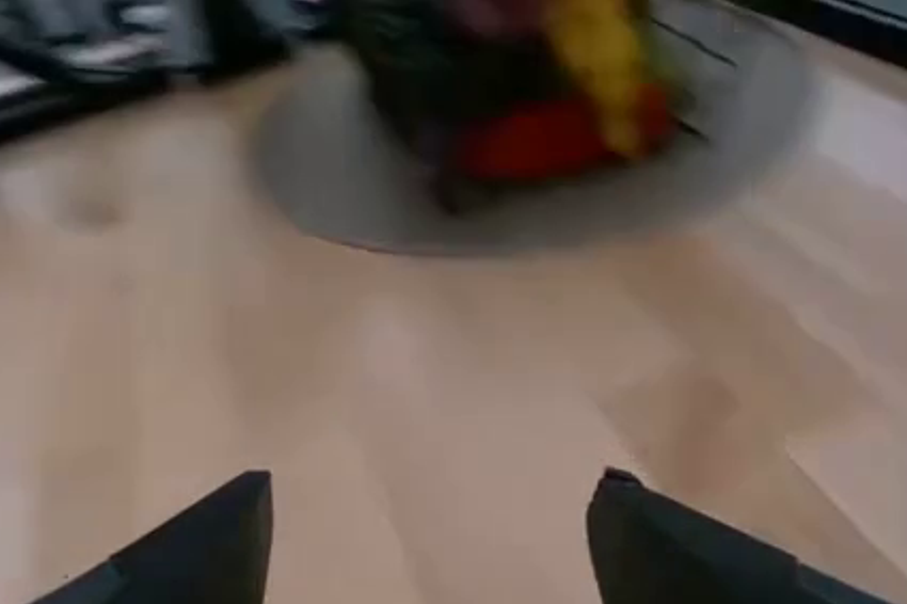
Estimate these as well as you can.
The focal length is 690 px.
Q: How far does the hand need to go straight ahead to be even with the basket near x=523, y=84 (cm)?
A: ~30.9cm
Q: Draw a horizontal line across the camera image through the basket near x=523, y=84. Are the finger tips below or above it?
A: below
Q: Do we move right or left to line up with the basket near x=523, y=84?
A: right
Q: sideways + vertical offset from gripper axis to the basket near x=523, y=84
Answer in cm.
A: right 7.0cm, then up 7.6cm
